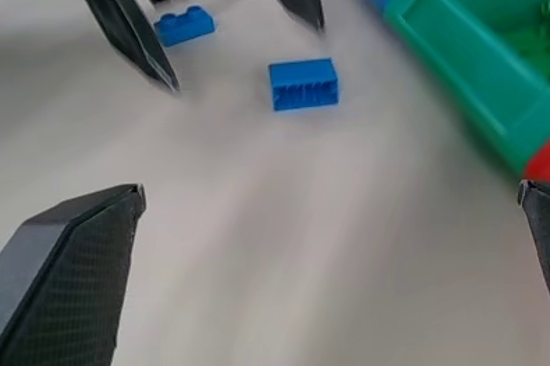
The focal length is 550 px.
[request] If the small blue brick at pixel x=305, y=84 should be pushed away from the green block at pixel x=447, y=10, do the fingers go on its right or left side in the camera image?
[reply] right
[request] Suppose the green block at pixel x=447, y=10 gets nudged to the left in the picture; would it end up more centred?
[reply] yes
